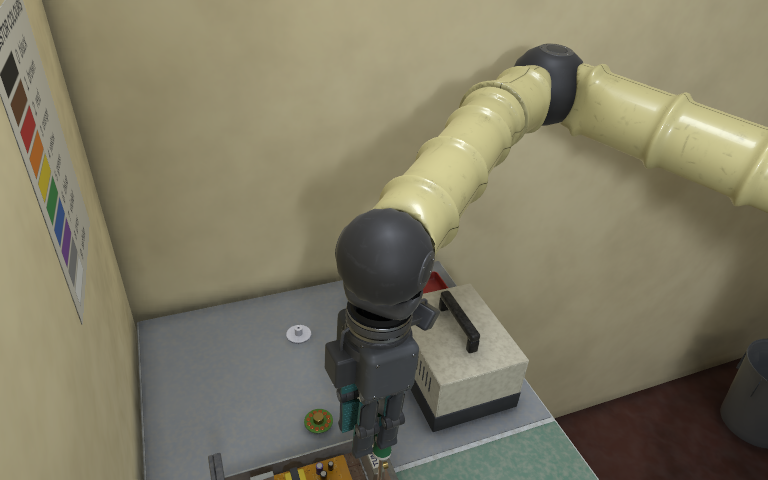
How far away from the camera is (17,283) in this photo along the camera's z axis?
0.414 metres

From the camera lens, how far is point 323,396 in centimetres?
91.2

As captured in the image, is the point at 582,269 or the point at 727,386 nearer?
the point at 582,269

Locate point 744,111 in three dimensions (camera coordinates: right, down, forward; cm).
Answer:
(84.2, -30.0, 132.4)

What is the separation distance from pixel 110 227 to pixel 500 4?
739 millimetres

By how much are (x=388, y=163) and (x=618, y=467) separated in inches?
50.18

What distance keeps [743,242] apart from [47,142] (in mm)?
1760

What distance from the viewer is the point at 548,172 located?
120.6 centimetres

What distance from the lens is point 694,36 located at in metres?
1.138

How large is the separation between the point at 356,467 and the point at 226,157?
0.520 meters

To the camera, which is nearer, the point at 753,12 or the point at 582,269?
the point at 753,12

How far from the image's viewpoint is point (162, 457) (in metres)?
0.811

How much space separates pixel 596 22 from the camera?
1035mm

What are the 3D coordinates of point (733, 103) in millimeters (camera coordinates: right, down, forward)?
(798, -312, 1294)

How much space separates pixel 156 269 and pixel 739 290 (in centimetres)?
174.1

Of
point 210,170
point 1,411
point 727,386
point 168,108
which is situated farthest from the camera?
point 727,386

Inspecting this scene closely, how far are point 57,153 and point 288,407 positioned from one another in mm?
492

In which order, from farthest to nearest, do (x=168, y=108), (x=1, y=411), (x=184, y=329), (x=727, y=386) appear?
(x=727, y=386) > (x=184, y=329) > (x=168, y=108) > (x=1, y=411)

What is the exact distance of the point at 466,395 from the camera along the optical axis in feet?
2.748

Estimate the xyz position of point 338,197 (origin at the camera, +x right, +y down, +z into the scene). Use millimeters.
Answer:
(-84, -79, 1048)

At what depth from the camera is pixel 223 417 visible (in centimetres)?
87.0

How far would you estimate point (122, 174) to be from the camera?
0.878m
